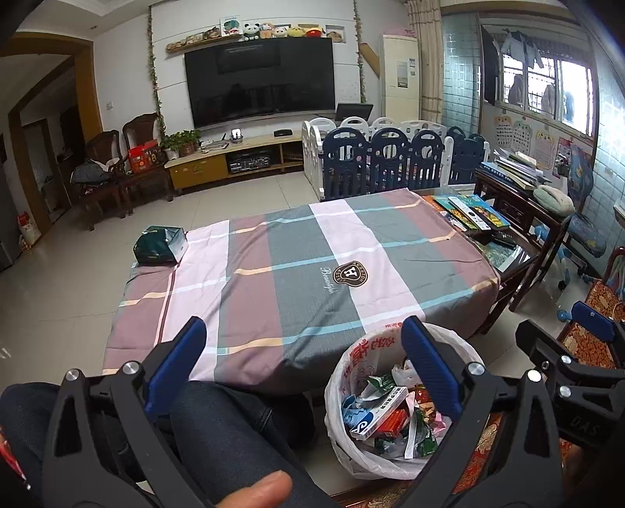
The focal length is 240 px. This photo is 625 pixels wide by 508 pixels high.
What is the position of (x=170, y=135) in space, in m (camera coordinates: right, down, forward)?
(-1.409, -1.235, 2.078)

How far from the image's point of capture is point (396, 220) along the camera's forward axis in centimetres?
71.0

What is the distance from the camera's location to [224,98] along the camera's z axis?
2177mm

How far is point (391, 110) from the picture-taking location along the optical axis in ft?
7.629

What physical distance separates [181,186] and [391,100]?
2.550 m

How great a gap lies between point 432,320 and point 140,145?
2.748 m

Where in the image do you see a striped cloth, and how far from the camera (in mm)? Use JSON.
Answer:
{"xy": [296, 270], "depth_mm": 558}

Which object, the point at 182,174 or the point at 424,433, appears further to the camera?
the point at 182,174

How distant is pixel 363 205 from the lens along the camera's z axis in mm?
796

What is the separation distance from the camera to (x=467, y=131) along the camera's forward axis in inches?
82.12

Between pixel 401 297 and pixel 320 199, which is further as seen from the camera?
pixel 320 199

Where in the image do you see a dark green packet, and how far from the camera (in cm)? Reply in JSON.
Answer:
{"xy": [161, 245], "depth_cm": 58.4}

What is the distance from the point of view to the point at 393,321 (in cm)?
41.7

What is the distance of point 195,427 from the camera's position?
0.742 ft

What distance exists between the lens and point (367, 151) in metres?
1.662

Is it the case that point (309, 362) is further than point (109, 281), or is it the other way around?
point (109, 281)

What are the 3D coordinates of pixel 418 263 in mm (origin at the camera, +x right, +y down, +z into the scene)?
(286, 31, 540)

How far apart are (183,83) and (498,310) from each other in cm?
324.1

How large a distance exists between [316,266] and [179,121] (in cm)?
266.3
